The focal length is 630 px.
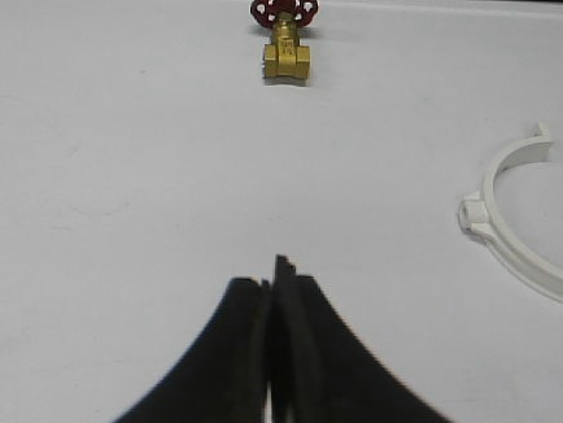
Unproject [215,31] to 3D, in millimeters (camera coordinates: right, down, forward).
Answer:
(-53, -144, 503)

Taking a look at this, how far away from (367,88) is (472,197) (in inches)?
4.94

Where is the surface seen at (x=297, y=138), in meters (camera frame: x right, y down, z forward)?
(0.011, -0.051, 0.440)

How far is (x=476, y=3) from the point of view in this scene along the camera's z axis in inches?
21.95

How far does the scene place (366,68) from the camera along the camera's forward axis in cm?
49.2

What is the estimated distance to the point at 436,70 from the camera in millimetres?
497

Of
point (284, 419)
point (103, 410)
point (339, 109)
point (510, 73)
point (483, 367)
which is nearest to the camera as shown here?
point (284, 419)

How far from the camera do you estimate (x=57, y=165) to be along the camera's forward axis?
0.404m

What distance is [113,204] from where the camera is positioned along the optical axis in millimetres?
391

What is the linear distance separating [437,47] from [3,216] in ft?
1.151

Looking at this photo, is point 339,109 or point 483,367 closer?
point 483,367

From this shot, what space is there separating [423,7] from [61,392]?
420mm

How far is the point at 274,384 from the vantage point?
11.7cm

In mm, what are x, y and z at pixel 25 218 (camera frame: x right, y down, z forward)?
(-152, 4, 378)

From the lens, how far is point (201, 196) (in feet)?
1.315

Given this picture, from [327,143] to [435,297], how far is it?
0.428 ft

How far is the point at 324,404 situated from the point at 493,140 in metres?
0.412

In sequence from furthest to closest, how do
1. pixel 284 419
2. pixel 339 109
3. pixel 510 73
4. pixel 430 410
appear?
pixel 510 73 > pixel 339 109 > pixel 284 419 > pixel 430 410

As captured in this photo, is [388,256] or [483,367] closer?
[483,367]

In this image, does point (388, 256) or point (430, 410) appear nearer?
point (430, 410)

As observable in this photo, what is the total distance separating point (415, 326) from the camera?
14.14 inches

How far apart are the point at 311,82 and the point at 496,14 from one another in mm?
193

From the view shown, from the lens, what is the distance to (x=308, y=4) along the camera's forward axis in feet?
1.655
